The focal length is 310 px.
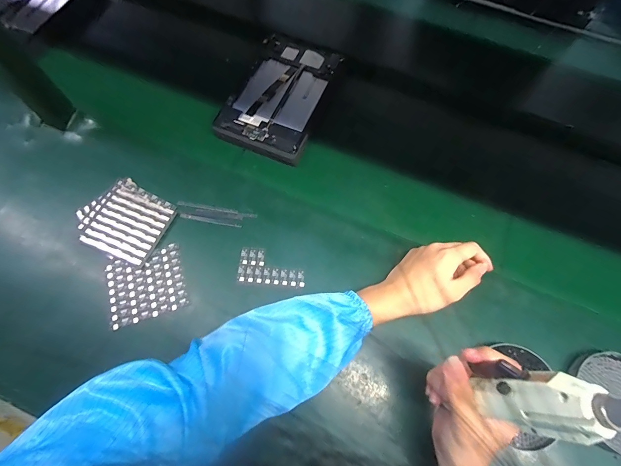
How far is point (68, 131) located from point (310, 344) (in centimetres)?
52.8

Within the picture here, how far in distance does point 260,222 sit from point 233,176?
0.099 m

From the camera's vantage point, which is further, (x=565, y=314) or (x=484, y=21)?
(x=484, y=21)

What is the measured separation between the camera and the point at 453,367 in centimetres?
27.4

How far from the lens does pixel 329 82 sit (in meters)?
0.564

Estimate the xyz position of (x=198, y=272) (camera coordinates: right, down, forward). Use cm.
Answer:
(-15.9, 5.6, 44.1)

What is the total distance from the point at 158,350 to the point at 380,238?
33.3cm

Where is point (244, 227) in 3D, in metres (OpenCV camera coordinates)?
(-0.100, -0.009, 0.471)

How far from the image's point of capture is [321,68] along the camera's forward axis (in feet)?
1.892

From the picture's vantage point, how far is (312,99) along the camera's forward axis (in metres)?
0.549

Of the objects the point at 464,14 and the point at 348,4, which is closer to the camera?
the point at 464,14

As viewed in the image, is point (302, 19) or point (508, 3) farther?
point (302, 19)

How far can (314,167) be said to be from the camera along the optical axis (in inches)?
20.44

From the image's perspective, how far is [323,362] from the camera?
1.128 feet

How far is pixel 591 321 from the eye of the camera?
1.400 ft

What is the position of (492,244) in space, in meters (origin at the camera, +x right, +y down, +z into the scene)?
(0.277, 0.018, 0.474)

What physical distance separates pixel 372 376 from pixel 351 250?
16.9 cm

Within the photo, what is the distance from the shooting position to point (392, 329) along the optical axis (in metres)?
0.414

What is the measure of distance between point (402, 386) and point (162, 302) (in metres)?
0.333

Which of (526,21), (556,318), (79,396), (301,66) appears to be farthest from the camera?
(526,21)

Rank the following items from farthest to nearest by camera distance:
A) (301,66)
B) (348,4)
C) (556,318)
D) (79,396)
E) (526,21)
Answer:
(348,4)
(526,21)
(301,66)
(556,318)
(79,396)

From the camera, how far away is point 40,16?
62.2 centimetres

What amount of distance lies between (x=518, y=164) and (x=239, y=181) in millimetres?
492
